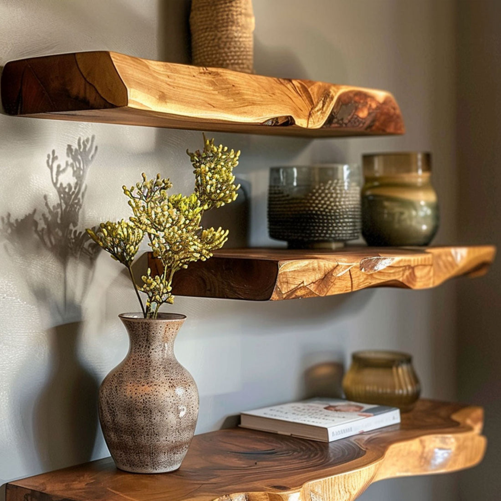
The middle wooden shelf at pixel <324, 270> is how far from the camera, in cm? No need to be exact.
181 centimetres.
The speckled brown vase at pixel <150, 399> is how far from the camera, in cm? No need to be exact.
170 centimetres.
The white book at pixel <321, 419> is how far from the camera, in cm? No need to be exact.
198 centimetres.
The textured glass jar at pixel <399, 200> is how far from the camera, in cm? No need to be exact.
213 centimetres.
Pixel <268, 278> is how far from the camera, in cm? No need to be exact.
173 centimetres.
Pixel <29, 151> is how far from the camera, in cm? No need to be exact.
171 centimetres.
